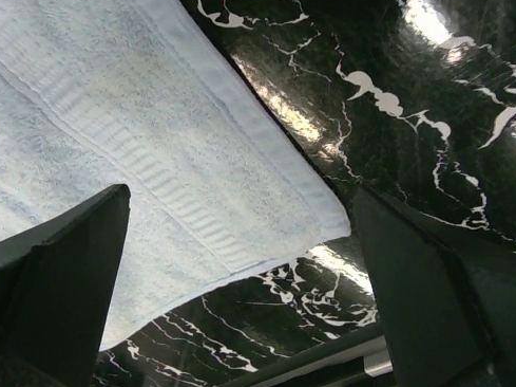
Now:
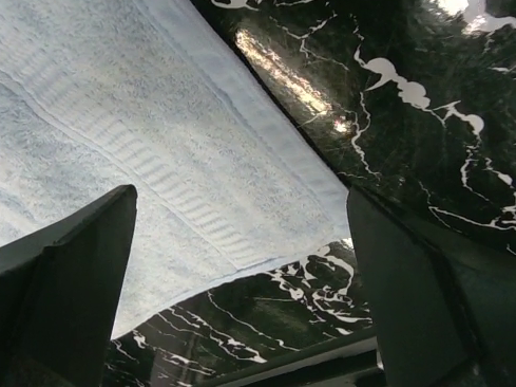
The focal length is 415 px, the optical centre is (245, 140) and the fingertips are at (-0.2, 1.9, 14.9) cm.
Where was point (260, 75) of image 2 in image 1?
[253, 86]
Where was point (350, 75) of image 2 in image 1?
[333, 87]
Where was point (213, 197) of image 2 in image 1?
[209, 201]
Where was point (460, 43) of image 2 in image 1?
[426, 59]
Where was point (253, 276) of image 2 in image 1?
[245, 279]
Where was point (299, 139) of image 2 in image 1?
[288, 144]
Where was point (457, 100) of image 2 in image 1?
[426, 109]
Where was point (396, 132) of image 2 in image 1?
[374, 138]
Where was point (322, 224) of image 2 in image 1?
[310, 225]
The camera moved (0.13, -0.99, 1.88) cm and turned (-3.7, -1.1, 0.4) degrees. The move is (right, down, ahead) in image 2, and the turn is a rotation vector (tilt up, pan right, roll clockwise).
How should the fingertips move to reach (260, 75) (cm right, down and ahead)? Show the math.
Match in image 1: (253, 86)
Lens distortion: small
Corrected for the turn = (253, 86) rotated by (3.7, 1.1, -0.4) degrees = (261, 58)
Disparity in y = 58 − 75 = -17 px
Pixels from centre = 58 − 140 = -82 px
Depth = (focal length × move down − pixels from centre × move ahead) ÷ disparity = (415 × (-0.99) − (-82) × 1.88) ÷ (-17) = (-410.85 − (-154.16)) ÷ (-17) = -256.69 ÷ (-17) = 15.1 cm
Right of the camera = (x − centre x) × depth ÷ focal length = (260 − 245) × 15.1 ÷ 415 = 0.5 cm
Down from the camera = (y − centre y) × depth ÷ focal length = (75 − 140) × 15.1 ÷ 415 = -2.4 cm
Offset = (right, down, depth) − fingertips = (0.5, -2.4, 15.1) − (-0.2, 1.9, 14.9) = (0.7, -4.3, 0.2) cm
If I closed now, would that point be between the fingertips? no
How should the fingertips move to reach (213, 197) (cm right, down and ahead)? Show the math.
Match in image 1: (209, 201)
Lens distortion: small
Corrected for the turn = (209, 201) rotated by (3.7, 1.1, -0.4) degrees = (218, 174)
Disparity in y = 174 − 197 = -23 px
Pixels from centre = 174 − 140 = 34 px
Depth = (focal length × move down − pixels from centre × move ahead) ÷ disparity = (415 × (-0.99) − 34 × 1.88) ÷ (-23) = (-410.85 − 63.92) ÷ (-23) = -474.77 ÷ (-23) = 20.6 cm
Right of the camera = (x − centre x) × depth ÷ focal length = (213 − 245) × 20.6 ÷ 415 = -1.6 cm
Down from the camera = (y − centre y) × depth ÷ focal length = (197 − 140) × 20.6 ÷ 415 = 2.8 cm
Offset = (right, down, depth) − fingertips = (-1.6, 2.8, 20.6) − (-0.2, 1.9, 14.9) = (-1.4, 0.9, 5.7) cm
If I closed now, would that point be between the fingertips? no
